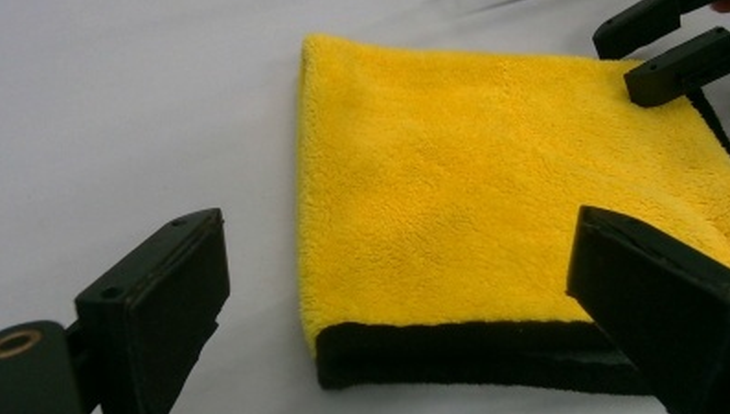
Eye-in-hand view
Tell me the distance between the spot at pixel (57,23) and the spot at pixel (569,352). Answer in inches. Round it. Approximately 10 in.
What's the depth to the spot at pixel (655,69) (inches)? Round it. Approximately 7 in.
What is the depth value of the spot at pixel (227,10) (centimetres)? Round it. Approximately 21 cm.
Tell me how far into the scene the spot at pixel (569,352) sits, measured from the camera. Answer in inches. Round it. Approximately 5 in.
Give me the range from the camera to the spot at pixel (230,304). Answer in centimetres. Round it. Approximately 13 cm.
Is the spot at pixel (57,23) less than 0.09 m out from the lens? No.
